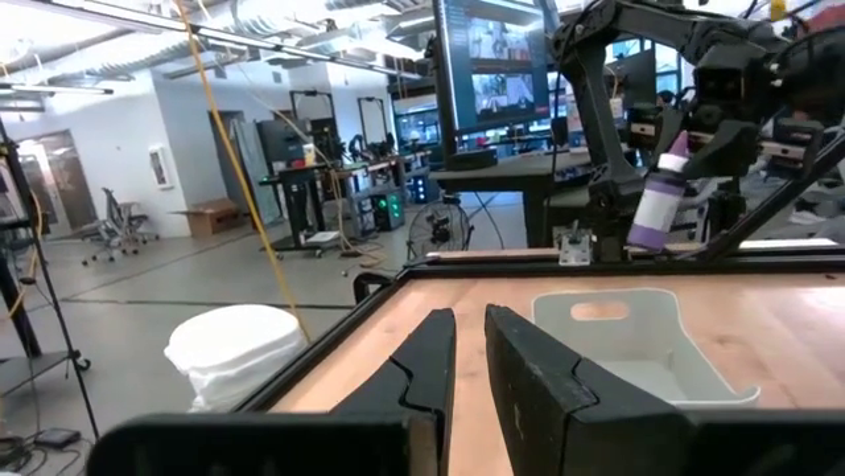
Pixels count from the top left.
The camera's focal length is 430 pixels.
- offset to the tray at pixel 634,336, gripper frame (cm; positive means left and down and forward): [-21, 19, 29]
